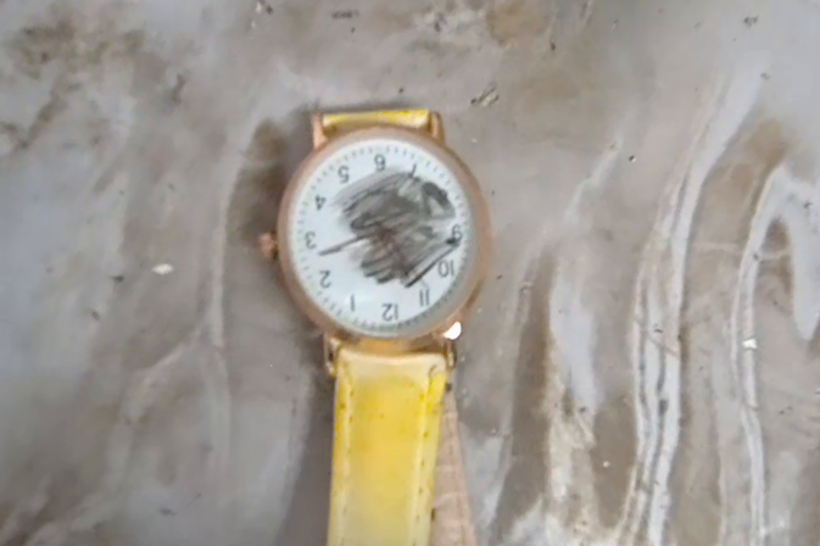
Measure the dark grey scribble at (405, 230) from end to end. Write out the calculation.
Real span ≈ 1.5 cm
Edges: (386, 171), (420, 274)
Apparent span = √((420 - 386)² + (274 - 171)²) = 108 px
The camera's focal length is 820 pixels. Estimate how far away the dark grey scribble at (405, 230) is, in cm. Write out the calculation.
Depth = focal length · real span / apparent span = 820 · 1.5 / 108 = 11.4 cm
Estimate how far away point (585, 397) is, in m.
0.137
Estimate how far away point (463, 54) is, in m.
0.137
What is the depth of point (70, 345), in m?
0.114
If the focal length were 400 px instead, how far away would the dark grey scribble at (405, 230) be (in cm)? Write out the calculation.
Depth = focal length · real span / apparent span = 400 · 1.5 / 108 = 5.6 cm
